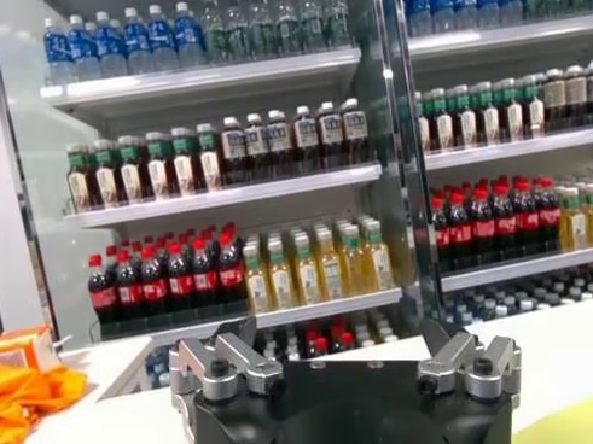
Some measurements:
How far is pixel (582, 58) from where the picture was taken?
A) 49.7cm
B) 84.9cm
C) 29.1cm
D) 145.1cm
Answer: D) 145.1cm
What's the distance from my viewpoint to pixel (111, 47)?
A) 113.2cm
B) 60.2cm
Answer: A) 113.2cm
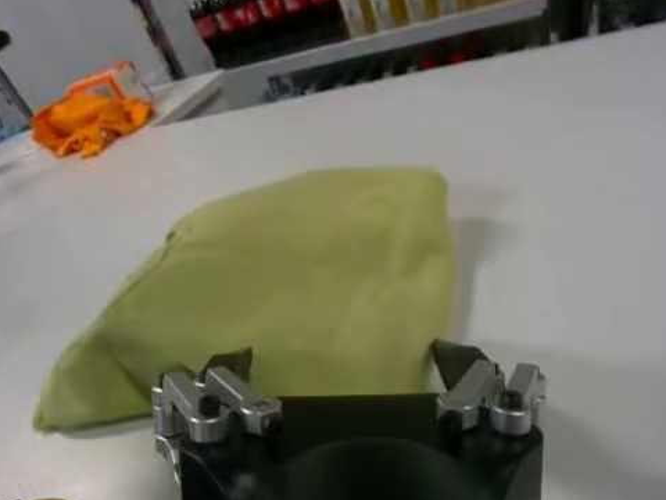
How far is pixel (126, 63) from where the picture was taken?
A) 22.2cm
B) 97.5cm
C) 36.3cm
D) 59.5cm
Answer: B) 97.5cm
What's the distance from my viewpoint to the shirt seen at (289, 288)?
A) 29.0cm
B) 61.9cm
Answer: A) 29.0cm
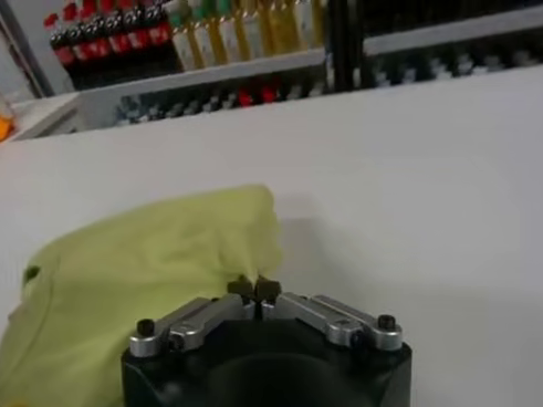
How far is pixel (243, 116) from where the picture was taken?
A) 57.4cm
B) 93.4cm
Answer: A) 57.4cm
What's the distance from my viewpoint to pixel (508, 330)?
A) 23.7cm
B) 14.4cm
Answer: A) 23.7cm
